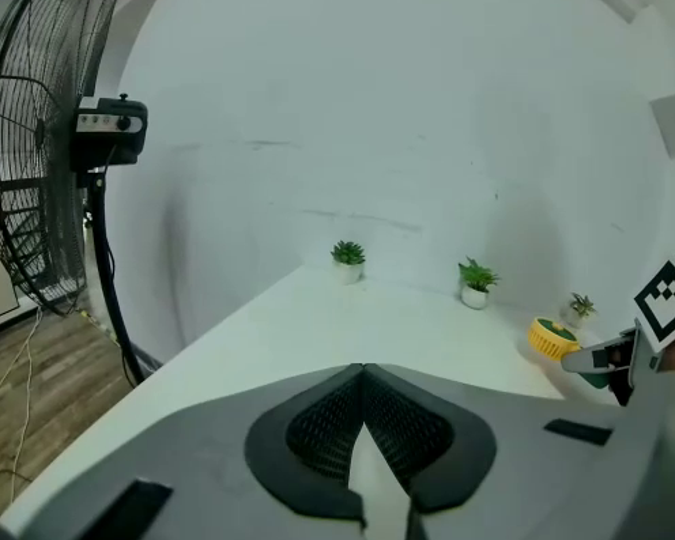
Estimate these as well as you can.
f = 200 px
Say the depth of the point at (442,199).
(a) 390 millimeters
(b) 212 millimeters
a
Taking 800 millimeters as the threshold, is the point at (508,193) beyond it from the camera?
(a) No
(b) Yes
a
Estimate the distance from the camera to the point at (511,189).
(a) 176 millimeters
(b) 346 millimeters
(c) 680 millimeters
b
What's the distance to the point at (304,297) from the camera position?
(a) 344 millimeters
(b) 176 millimeters
a
What's the camera's distance to the point at (335,208)?
(a) 446 millimeters
(b) 1325 millimeters
(c) 259 millimeters
(d) 769 millimeters
a
Let me know the depth of the point at (463,310).
(a) 371 millimeters
(b) 257 millimeters
a
